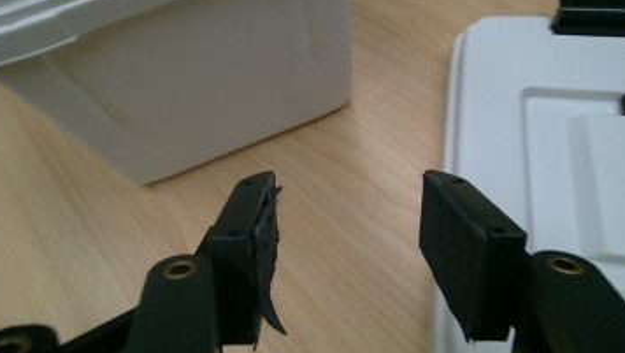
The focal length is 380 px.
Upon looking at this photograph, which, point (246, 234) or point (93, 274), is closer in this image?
point (246, 234)

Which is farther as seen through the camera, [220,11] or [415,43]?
[415,43]

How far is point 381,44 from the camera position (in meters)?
0.28

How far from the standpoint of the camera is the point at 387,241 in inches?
8.27

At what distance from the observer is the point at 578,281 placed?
0.06 m

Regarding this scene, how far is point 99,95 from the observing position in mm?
175

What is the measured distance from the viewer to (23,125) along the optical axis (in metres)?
0.30

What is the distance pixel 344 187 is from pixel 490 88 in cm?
10.2

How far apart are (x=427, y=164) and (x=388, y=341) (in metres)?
0.10

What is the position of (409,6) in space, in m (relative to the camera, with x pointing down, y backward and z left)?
(-0.134, -0.296, -0.077)

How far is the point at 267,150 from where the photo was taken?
0.25m

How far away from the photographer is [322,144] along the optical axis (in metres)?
0.25

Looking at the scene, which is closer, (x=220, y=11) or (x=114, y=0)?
(x=114, y=0)

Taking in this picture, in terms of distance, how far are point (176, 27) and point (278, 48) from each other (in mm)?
51

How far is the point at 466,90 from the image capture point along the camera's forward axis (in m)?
0.22

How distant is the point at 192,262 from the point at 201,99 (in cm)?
14.6

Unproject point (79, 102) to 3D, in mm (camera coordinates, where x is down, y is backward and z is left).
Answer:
(-34, -174, 106)

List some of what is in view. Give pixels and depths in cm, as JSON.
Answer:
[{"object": "box wall", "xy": [211, 86], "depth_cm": 19.5}]
